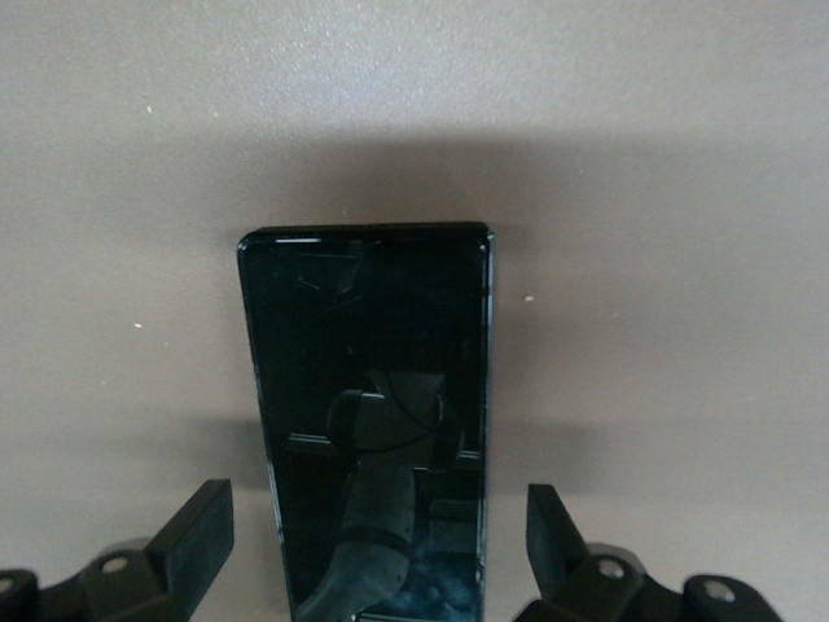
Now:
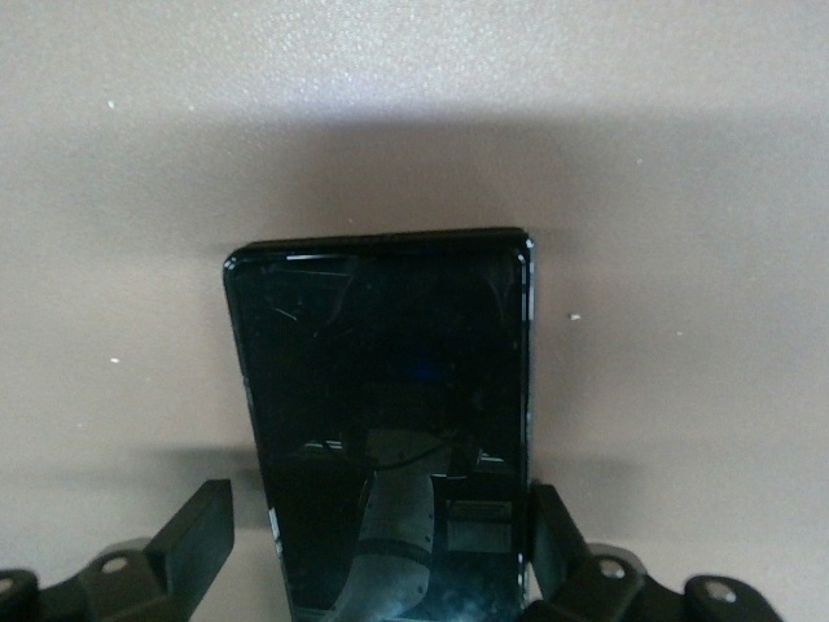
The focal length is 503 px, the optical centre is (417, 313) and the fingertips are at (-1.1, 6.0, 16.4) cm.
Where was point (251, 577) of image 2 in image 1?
[255, 545]
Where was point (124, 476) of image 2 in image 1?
[141, 434]
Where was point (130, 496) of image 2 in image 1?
[145, 461]
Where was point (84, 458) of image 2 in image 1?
[106, 415]
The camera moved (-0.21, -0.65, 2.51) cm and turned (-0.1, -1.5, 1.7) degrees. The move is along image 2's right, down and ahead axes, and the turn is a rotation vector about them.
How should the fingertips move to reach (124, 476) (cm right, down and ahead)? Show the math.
Match in image 1: (141, 434)
Lens distortion: small
Without the rotation = (141, 434) rotated by (0.1, 1.5, -1.7) degrees = (162, 439)
Shift in x = 162 − 124 = 38 px
Pixels from centre = 162 − 417 = -255 px
Depth = (focal length × move right − pixels from centre × move ahead) / shift = (503 × (-0.21) − (-255) × 2.51) / 38 = (-105.63 − (-640.05)) / 38 = 534.42 / 38 = 14.1 cm
Right of the camera = (x − centre x) × depth / focal length = (124 − 417) × 14.1 / 503 = -8.2 cm
Down from the camera = (y − centre y) × depth / focal length = (476 − 313) × 14.1 / 503 = 4.6 cm
From the fingertips = (right, down, depth) − fingertips = (-8.2, 4.6, 14.1) − (-1.1, 6.0, 16.4) = (-7.1, -1.4, -2.3) cm
Is that point where the fingertips would close? no
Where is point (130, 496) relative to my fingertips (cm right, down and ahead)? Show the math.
Match in image 1: (145, 461)
Lens distortion: small
Without the rotation = (145, 461) rotated by (0.1, 1.5, -1.7) degrees = (166, 466)
Shift in x = 166 − 130 = 36 px
Pixels from centre = 166 − 417 = -251 px
Depth = (focal length × move right − pixels from centre × move ahead) / shift = (503 × (-0.21) − (-251) × 2.51) / 36 = (-105.63 − (-630.01)) / 36 = 524.38 / 36 = 14.6 cm
Right of the camera ≈ -8.5 cm
Down from the camera ≈ 5.4 cm
From the fingertips = (right, down, depth) − fingertips = (-8.5, 5.4, 14.6) − (-1.1, 6.0, 16.4) = (-7.4, -0.6, -1.8) cm
Is that point where the fingertips would close? no
